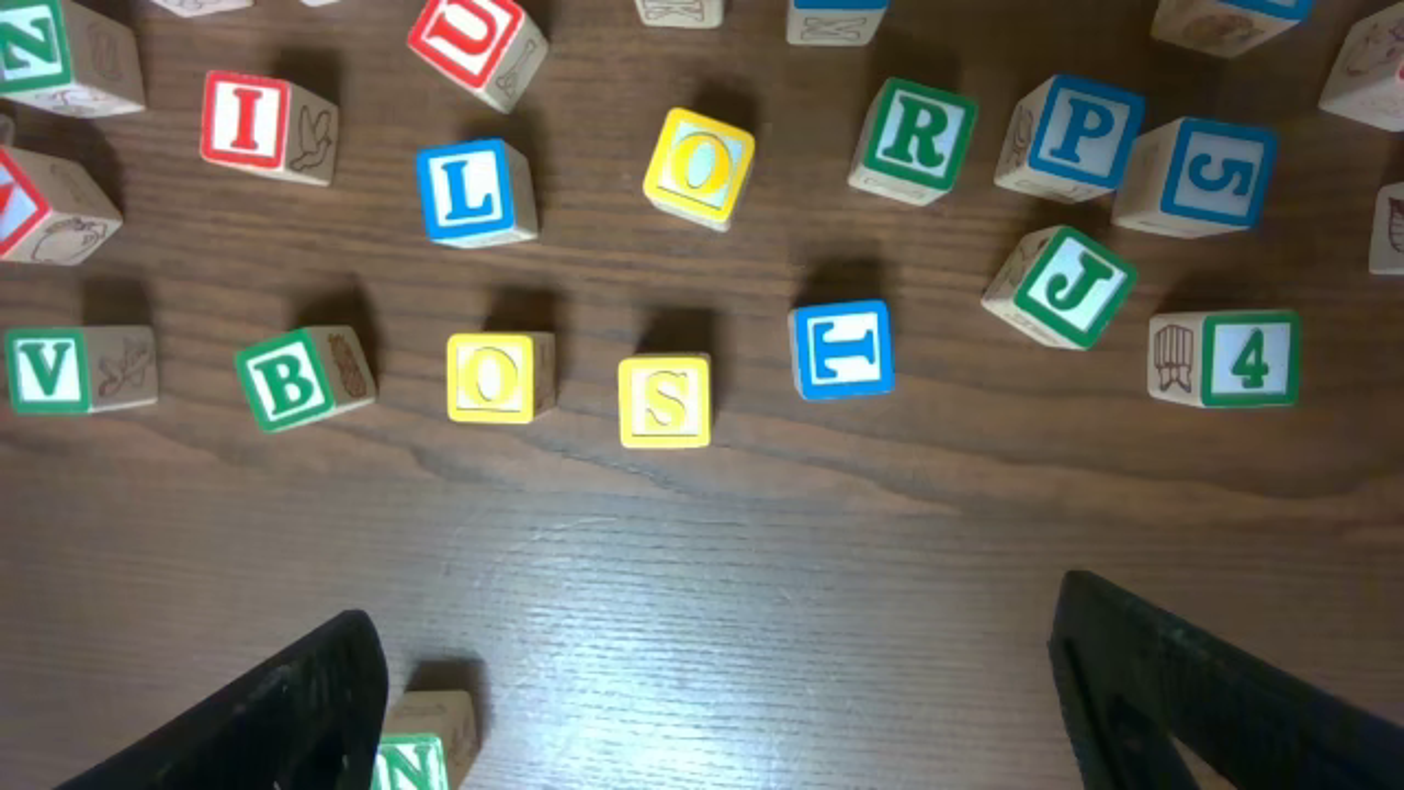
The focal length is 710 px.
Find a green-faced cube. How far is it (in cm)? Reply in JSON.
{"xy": [918, 128], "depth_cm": 22.4}
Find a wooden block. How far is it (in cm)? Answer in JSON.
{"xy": [71, 64], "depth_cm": 23.9}
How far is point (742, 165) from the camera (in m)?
0.23
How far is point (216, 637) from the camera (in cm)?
29.0
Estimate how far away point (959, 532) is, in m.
0.27
